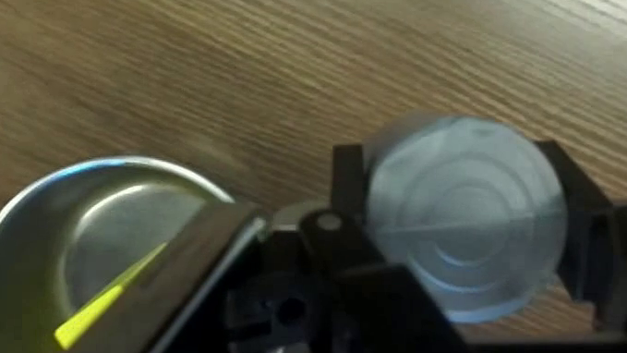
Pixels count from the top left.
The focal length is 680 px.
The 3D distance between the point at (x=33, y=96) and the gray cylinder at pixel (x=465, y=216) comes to 22 cm.
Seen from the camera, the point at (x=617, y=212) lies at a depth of 13 cm.
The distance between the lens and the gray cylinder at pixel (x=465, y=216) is 15 cm.
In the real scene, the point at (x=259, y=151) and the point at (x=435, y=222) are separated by 16 cm, point to point.
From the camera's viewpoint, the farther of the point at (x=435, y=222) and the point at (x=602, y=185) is the point at (x=602, y=185).
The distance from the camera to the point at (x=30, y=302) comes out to 28 cm.
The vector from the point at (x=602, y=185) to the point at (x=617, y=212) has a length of 17 cm.
